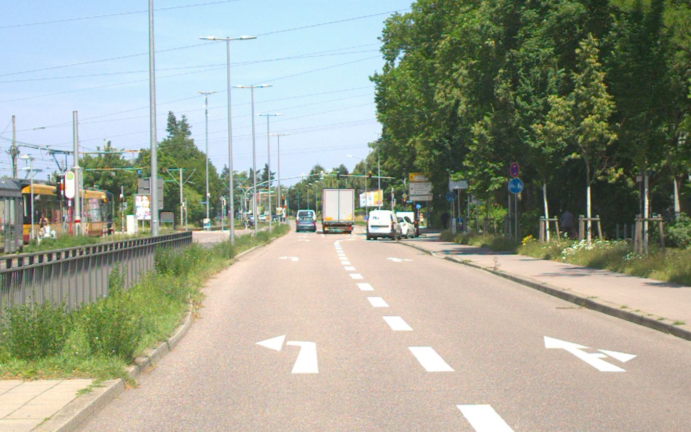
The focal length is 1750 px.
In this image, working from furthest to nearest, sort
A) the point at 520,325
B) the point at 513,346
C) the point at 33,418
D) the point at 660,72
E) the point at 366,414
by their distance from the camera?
1. the point at 660,72
2. the point at 520,325
3. the point at 513,346
4. the point at 366,414
5. the point at 33,418

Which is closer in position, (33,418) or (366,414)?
(33,418)

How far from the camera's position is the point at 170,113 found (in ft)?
137

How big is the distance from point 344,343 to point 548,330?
140 inches

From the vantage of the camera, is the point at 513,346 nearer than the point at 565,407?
No

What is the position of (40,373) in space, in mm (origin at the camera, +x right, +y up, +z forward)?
(-2541, -1303, 14498)

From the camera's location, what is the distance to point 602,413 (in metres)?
13.1

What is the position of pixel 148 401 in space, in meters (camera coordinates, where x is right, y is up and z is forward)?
(-1.57, -1.45, 13.80)

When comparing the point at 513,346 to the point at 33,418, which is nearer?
the point at 33,418

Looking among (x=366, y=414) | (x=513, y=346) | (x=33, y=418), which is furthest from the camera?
(x=513, y=346)

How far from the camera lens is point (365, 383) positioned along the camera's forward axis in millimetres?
15355

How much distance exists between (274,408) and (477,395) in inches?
76.0

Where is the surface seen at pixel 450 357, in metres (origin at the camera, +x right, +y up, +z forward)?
(1.09, -1.46, 18.17)

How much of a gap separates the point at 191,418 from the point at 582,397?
136 inches

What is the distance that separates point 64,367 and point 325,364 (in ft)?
10.4

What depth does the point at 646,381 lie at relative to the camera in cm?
1567

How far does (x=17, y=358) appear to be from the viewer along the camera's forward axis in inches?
607

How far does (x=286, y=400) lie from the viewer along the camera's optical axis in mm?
13963

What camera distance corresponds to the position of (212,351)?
18772mm

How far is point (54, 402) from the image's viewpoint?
42.0ft

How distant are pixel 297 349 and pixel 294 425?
23.0 ft

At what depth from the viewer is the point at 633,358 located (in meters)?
18.1

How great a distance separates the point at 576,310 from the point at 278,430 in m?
16.1
